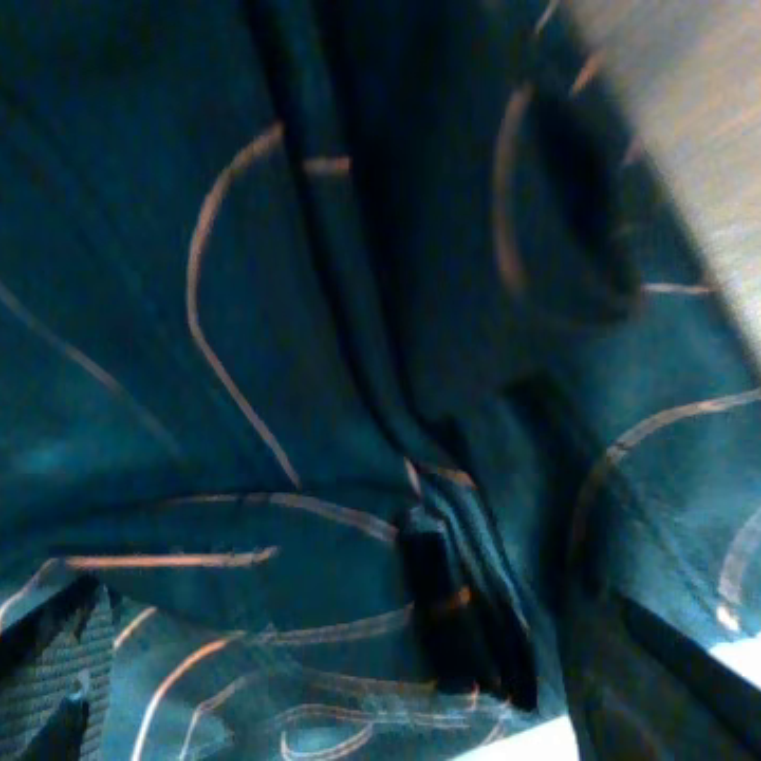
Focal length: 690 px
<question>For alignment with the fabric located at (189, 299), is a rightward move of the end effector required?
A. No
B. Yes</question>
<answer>A</answer>
